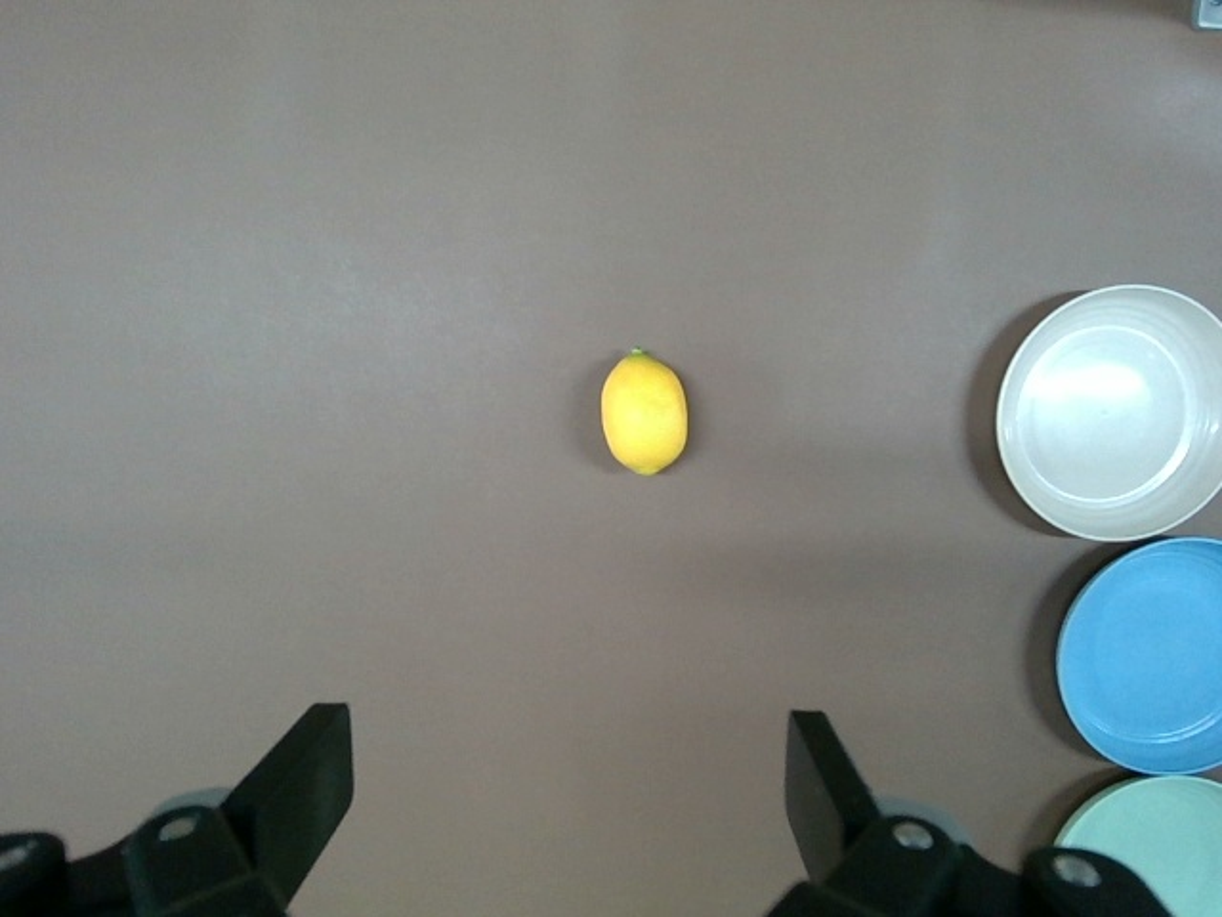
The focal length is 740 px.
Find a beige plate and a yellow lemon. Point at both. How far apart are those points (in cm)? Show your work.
Beige plate: pixel (1114, 413), depth: about 58.0 cm
Yellow lemon: pixel (646, 413), depth: about 52.3 cm
Offset across the image: about 37.2 cm
Depth offset = 58.0 - 52.3 = 5.7 cm
Straight-line distance = sqrt(offset across the image^2 + depth offset^2) = sqrt(37.2^2 + 5.7^2) = 37.6 cm
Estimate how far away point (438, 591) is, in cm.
59.4
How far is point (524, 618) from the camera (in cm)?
59.8
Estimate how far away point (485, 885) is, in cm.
62.0
